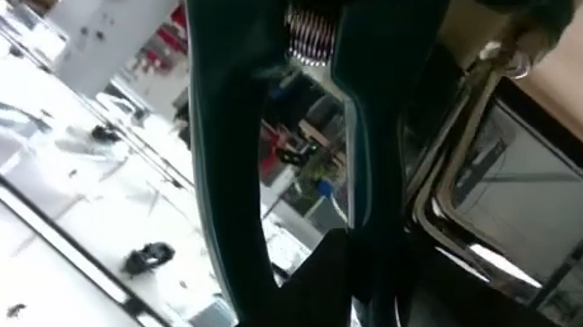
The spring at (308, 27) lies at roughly 90 mm from the camera.
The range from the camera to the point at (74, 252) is 2456 mm.
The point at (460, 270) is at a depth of 76 mm.
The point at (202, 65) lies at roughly 95 mm from the camera.
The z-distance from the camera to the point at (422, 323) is 75 mm.
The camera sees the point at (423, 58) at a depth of 86 mm.
